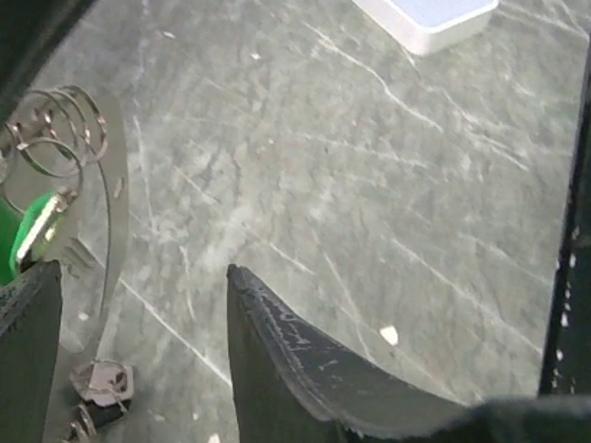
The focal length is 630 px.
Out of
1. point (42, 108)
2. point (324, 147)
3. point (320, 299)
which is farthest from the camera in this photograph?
point (324, 147)

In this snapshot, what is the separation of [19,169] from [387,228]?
26.7 centimetres

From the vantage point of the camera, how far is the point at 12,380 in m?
0.096

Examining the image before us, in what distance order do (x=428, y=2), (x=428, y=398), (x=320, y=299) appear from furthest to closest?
1. (x=428, y=2)
2. (x=320, y=299)
3. (x=428, y=398)

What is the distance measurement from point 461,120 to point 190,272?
8.11 inches

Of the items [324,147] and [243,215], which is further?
[324,147]

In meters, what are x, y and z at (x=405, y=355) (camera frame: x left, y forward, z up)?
(-0.053, 0.335, -0.068)

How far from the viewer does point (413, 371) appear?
33.1cm

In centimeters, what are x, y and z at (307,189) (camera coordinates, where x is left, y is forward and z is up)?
(-0.5, 38.5, 1.9)

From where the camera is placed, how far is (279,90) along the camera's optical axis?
42.8cm

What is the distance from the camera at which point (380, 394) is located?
0.078 metres

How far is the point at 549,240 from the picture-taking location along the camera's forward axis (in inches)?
15.16

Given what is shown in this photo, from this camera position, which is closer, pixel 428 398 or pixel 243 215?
pixel 428 398

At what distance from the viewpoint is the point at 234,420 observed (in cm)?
30.4

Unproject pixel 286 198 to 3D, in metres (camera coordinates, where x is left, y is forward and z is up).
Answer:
(0.007, 0.380, 0.014)

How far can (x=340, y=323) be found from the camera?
340 mm

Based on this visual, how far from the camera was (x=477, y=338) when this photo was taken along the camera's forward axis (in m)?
0.345

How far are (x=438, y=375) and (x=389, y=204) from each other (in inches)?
4.08

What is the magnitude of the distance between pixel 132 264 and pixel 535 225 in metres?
0.231

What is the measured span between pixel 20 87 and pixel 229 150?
0.289 metres

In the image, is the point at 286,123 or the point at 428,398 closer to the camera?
the point at 428,398

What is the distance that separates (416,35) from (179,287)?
0.246m

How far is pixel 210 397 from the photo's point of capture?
309mm
